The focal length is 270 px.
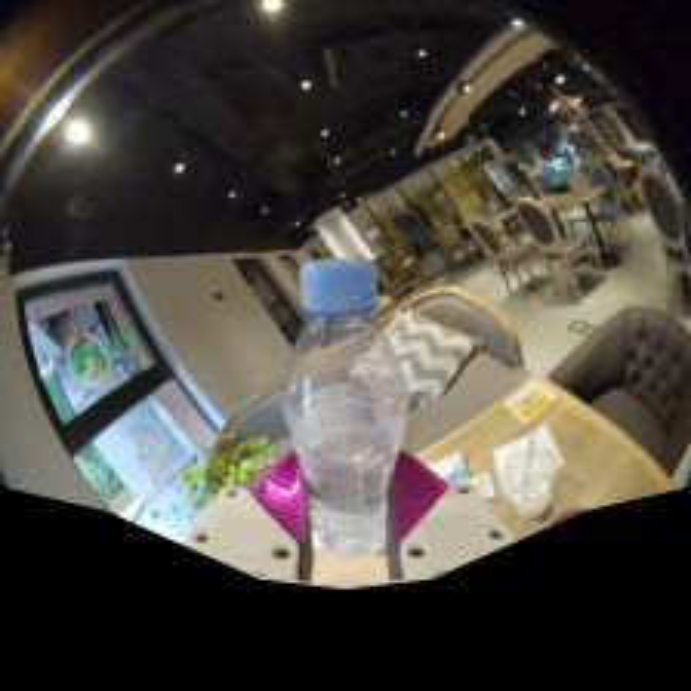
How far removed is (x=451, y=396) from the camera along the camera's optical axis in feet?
3.510

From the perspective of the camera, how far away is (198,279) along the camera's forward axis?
8.280 ft

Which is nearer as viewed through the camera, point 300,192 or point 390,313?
point 390,313

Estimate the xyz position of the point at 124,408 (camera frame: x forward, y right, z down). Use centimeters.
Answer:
(117.5, -136.0, 39.6)

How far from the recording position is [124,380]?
50.02 inches

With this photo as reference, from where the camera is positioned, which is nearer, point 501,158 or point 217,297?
point 217,297

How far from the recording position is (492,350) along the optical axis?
3.524 ft

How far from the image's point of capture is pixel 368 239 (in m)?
5.901

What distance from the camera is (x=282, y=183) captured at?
3682mm

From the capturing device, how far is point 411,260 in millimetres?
4813

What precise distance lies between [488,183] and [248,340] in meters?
6.399

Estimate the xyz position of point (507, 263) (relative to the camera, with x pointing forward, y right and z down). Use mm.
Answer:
(2369, 1677, -840)

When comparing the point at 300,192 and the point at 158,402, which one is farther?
the point at 300,192

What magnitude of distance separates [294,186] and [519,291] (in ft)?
12.746

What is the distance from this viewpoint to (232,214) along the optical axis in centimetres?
363.7

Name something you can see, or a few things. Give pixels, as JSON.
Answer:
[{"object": "light wooden table", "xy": [596, 455]}, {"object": "framed poster", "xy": [84, 347]}, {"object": "clear glass", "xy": [529, 470]}, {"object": "grey armchair", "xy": [640, 365]}, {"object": "water bottle", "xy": [343, 408]}]

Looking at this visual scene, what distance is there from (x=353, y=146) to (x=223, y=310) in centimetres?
332.6

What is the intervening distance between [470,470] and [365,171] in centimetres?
601.0
